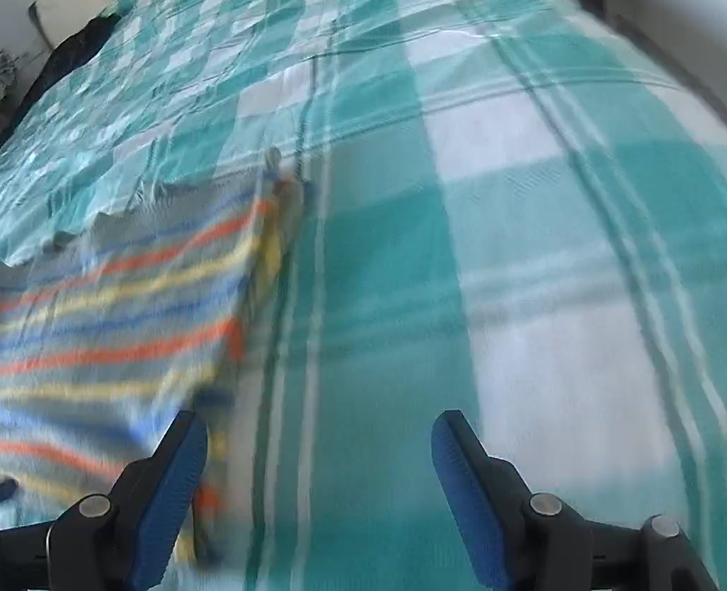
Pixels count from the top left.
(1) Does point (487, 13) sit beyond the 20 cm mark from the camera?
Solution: yes
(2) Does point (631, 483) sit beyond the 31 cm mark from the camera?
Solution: no
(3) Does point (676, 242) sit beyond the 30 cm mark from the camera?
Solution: no
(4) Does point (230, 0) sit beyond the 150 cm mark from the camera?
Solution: no
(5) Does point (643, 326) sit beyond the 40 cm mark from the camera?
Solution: no
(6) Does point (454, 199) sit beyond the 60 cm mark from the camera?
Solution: no
